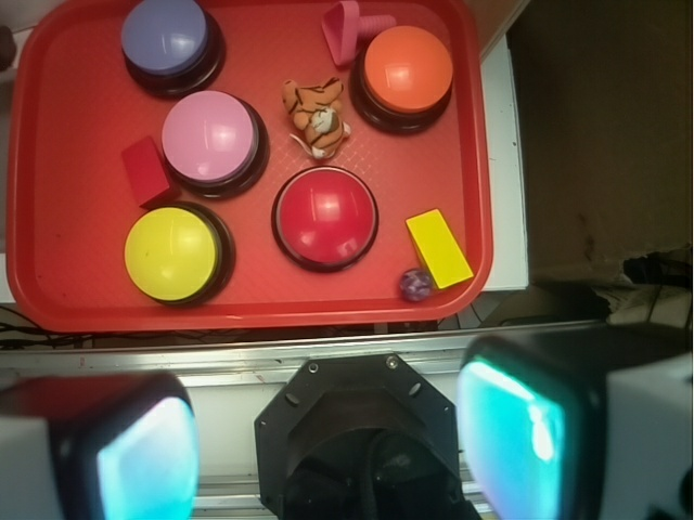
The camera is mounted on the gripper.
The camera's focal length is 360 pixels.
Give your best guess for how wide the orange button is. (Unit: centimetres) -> 7.1 centimetres
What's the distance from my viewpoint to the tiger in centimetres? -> 27.5 centimetres
